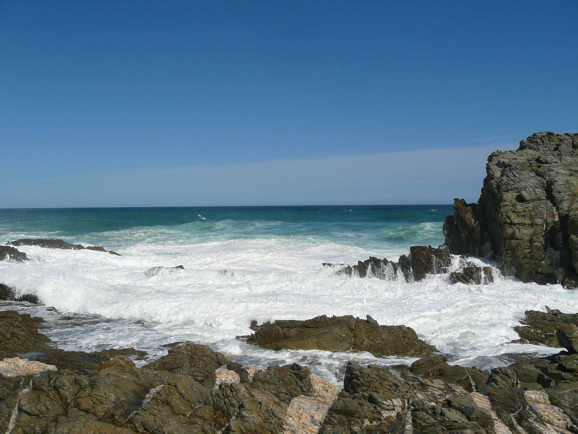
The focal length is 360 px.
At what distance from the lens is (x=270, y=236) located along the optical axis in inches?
1330

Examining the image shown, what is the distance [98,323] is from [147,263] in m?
9.05

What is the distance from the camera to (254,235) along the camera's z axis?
35.7 m

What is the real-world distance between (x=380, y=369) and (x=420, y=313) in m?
4.85

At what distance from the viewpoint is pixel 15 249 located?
17774 millimetres

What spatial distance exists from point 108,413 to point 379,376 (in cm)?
438

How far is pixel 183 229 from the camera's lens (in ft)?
134

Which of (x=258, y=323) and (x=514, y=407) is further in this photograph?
(x=258, y=323)

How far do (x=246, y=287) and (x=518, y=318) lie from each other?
9.04 m

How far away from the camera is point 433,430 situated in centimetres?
511

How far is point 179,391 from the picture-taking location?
5828mm

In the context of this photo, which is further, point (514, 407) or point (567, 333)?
point (567, 333)

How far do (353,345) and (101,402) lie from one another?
5.68 m

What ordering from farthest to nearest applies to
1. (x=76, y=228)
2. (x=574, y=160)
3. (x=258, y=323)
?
(x=76, y=228) > (x=574, y=160) > (x=258, y=323)

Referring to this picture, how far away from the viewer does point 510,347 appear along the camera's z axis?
8.67 meters

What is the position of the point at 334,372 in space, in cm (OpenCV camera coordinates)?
(97, 330, 754)

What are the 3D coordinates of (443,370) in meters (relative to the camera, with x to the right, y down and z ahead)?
(3.08, 3.06, 7.02)

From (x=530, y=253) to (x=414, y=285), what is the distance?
461 cm

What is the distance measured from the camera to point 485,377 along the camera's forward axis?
6.75 meters

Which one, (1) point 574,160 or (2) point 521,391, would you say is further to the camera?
(1) point 574,160

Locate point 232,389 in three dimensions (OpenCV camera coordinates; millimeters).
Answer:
(-903, 2777, 5749)

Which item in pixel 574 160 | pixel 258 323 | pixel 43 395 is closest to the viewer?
pixel 43 395

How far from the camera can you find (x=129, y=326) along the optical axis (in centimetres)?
1063
